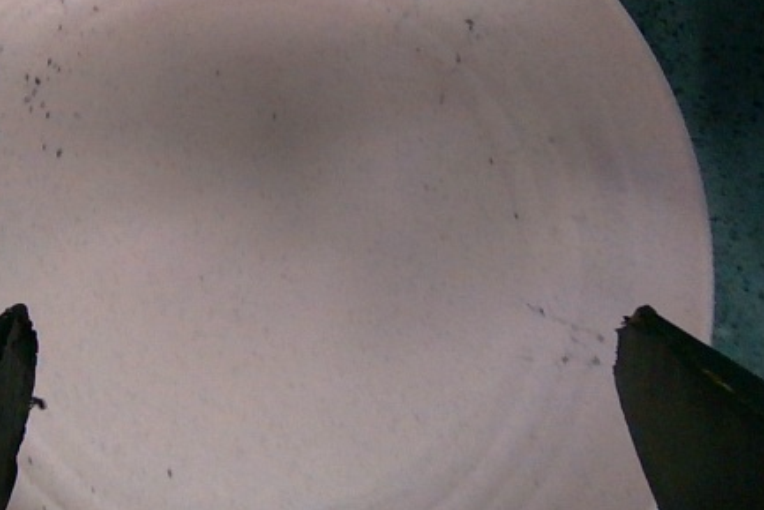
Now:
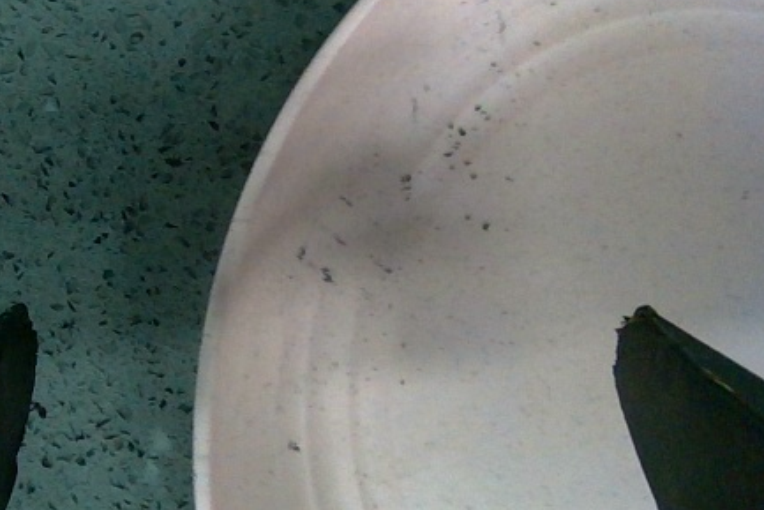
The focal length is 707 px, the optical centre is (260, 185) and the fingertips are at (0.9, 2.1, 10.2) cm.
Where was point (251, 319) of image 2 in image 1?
out of view
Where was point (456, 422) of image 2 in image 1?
[42, 307]
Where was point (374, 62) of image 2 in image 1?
out of view
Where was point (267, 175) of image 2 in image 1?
out of view
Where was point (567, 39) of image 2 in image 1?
[121, 4]
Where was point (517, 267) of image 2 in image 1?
[87, 183]
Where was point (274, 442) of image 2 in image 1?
out of view
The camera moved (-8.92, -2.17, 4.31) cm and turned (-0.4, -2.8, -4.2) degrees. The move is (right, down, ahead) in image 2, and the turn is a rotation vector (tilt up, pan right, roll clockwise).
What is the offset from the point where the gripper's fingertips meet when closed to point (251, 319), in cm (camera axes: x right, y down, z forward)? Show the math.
In image 1: out of view, so can't triangulate
Depth ≈ 12.4 cm
Right of the camera = (x - centre x) * depth / focal length = (251 - 260) * 12.4 / 707 = -0.2 cm
Down from the camera = (y - centre y) * depth / focal length = (319 - 185) * 12.4 / 707 = 2.4 cm
From the fingertips = (right, down, depth) - fingertips = (-0.2, 2.4, 12.4) - (0.9, 2.1, 10.2) = (-1.1, 0.3, 2.2) cm
Between the fingers? no
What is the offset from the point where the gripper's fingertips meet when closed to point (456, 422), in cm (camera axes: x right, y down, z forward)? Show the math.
In image 1: (42, 307)
Lens distortion: small
Corrected for the turn = (42, 307) rotated by (0.4, 2.8, 4.2) degrees = (71, 285)
Disparity in x = 71 - 456 = -385 px
Pixels from centre = 71 - 260 = -189 px
Depth = (focal length * move right - pixels from centre * move ahead) / disparity = (707 * (-8.92) - (-189) * 4.31) / (-385) = (-6306.44 - (-814.59)) / (-385) = -5491.85 / (-385) = 14.3 cm
Right of the camera = (x - centre x) * depth / focal length = (456 - 260) * 14.3 / 707 = 4.0 cm
Down from the camera = (y - centre y) * depth / focal length = (422 - 185) * 14.3 / 707 = 4.8 cm
From the fingertips = (right, down, depth) - fingertips = (4.0, 4.8, 14.3) - (0.9, 2.1, 10.2) = (3.1, 2.7, 4.1) cm
Between the fingers? no
